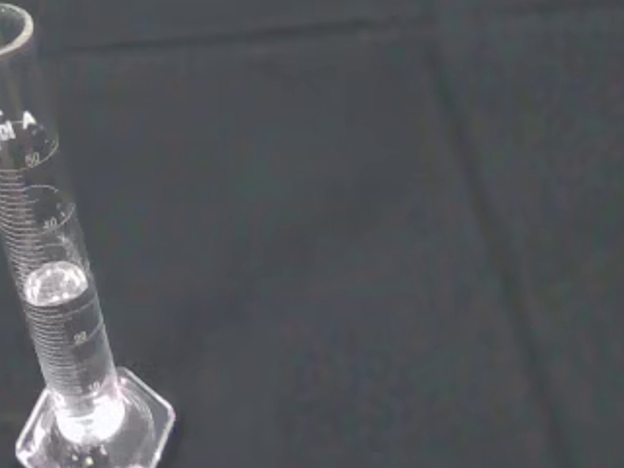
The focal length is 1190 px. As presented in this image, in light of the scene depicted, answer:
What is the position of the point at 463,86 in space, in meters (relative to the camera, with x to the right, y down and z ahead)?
(0.081, -0.079, 0.633)

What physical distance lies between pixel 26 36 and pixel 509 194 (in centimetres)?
29.3

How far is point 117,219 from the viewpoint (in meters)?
0.569

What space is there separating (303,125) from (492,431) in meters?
0.207

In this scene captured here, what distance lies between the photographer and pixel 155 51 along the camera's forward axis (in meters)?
0.666

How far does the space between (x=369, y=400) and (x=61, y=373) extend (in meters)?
0.128

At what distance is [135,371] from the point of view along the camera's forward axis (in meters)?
0.502

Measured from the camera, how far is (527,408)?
0.483 meters

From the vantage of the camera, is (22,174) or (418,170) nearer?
(22,174)

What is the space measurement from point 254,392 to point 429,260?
10.7 centimetres

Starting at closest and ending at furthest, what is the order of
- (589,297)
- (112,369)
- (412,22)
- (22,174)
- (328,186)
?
(22,174), (112,369), (589,297), (328,186), (412,22)

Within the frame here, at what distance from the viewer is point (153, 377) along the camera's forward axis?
19.66 inches

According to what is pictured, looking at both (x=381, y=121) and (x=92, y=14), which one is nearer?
(x=381, y=121)

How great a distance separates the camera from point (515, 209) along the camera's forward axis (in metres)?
0.564

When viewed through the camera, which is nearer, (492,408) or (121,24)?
(492,408)

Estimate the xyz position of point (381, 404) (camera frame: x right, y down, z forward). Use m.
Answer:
(0.028, 0.069, 0.486)

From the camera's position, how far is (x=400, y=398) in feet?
1.601

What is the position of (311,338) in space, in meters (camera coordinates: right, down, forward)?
(0.000, 0.045, 0.512)

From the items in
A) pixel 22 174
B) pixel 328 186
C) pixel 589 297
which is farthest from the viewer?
pixel 328 186

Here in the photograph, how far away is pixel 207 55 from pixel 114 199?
12.3 cm

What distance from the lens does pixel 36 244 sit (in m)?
0.391

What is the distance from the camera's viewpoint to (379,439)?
47.4 cm

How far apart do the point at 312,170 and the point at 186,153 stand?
0.067 metres
